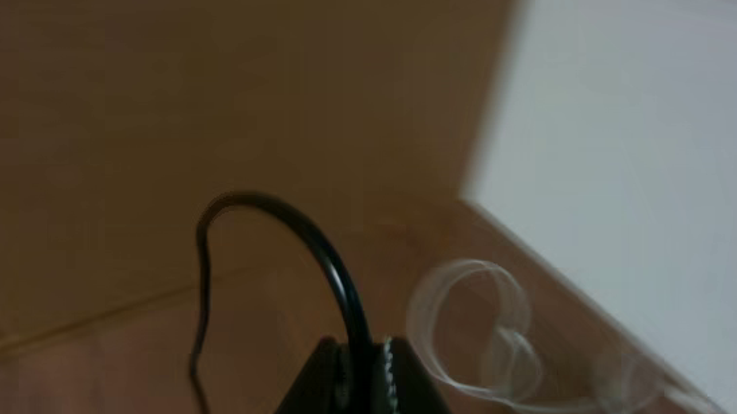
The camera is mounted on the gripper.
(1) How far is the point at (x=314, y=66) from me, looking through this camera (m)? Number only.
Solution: 0.413
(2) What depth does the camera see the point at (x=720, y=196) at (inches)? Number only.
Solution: 15.6
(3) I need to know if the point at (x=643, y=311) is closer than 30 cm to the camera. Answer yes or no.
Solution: No
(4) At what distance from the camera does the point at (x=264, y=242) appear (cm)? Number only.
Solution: 52.6
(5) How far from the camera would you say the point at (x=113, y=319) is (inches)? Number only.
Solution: 18.3
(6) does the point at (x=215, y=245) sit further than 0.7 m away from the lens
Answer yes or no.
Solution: No
